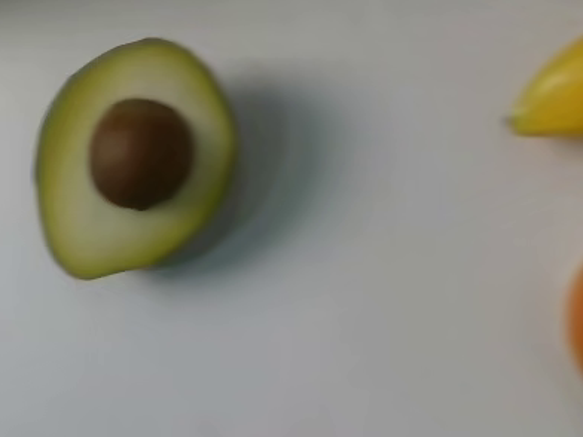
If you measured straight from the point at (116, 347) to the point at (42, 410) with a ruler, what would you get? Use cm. ~4.0 cm
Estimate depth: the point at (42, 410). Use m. The point at (42, 410) sits about 0.362 m away.
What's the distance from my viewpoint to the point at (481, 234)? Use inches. That's 13.2 in.
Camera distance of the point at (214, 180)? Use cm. Close to 32.7 cm.
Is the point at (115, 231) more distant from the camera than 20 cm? yes
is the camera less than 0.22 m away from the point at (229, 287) no
